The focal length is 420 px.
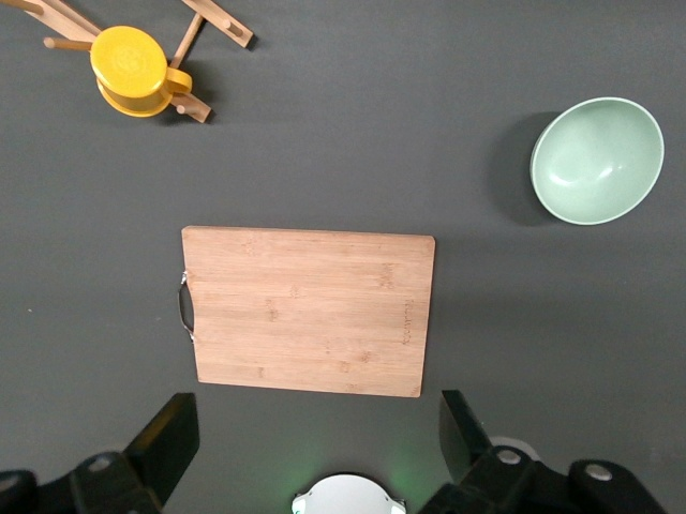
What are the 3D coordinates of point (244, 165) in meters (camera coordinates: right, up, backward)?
(-0.128, 0.122, -0.526)

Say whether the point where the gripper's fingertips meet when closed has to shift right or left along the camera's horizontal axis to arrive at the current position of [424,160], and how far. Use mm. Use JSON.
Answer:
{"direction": "right", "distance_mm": 107}

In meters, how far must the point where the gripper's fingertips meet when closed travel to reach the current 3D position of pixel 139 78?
0.39

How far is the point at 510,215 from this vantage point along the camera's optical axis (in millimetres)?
521

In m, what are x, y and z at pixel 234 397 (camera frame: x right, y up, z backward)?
(-0.172, -0.210, -0.637)

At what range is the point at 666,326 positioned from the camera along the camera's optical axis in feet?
1.80

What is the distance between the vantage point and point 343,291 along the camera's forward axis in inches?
21.86

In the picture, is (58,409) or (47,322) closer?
(47,322)

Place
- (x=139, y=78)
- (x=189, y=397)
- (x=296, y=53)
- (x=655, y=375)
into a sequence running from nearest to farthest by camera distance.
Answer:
(x=189, y=397) < (x=139, y=78) < (x=296, y=53) < (x=655, y=375)

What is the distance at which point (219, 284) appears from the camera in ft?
1.86

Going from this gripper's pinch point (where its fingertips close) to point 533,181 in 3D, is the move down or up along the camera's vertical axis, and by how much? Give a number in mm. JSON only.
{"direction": "up", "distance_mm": 151}

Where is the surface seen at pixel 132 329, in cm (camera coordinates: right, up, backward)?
(-31.7, -10.1, -61.3)

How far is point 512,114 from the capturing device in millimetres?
484

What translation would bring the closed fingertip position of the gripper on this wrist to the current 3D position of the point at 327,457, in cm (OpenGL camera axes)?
(-2.0, -25.1, -49.5)

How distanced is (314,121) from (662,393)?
0.61 m

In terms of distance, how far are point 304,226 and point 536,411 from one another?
430mm

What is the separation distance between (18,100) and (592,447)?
92.5 cm

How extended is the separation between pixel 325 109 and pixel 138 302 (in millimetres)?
380

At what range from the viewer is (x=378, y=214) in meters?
0.53

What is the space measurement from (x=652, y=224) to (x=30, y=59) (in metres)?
0.79

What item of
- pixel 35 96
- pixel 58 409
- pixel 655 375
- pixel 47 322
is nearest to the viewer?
pixel 35 96

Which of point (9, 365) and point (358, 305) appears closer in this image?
point (358, 305)

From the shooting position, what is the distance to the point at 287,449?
25.97 inches

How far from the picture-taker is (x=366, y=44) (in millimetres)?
473

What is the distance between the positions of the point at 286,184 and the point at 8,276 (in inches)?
17.37

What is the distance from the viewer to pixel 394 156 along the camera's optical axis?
0.51 m
